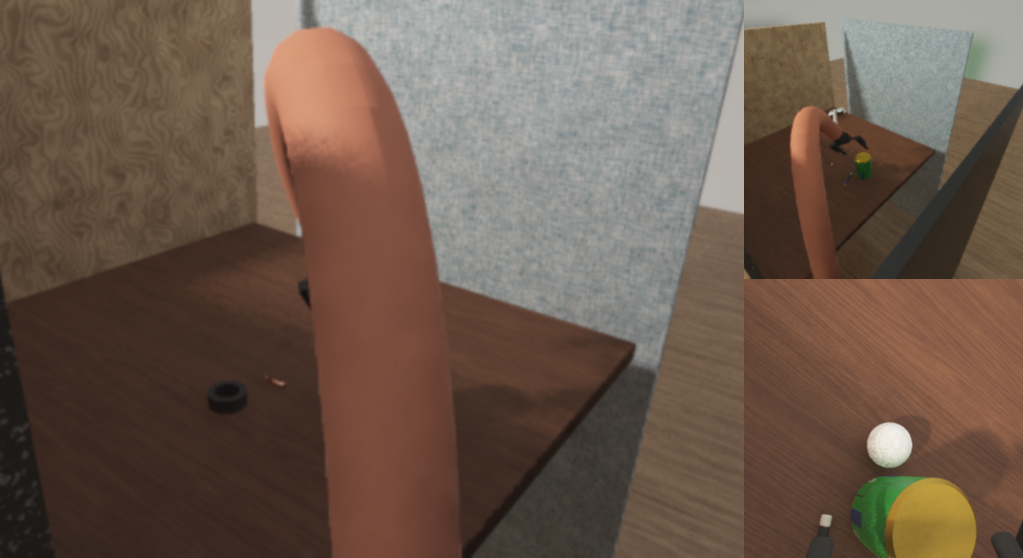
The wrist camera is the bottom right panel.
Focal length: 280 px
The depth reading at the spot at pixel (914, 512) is 192 mm.
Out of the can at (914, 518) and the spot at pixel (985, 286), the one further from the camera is the spot at pixel (985, 286).
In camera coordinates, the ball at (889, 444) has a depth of 264 mm.
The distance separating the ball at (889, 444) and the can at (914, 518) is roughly 87 mm.
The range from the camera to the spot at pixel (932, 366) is 347 mm.
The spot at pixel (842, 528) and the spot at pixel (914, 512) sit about 117 mm from each other.
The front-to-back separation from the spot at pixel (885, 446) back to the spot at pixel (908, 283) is 92 mm.
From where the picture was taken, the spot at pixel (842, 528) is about 280 mm away.
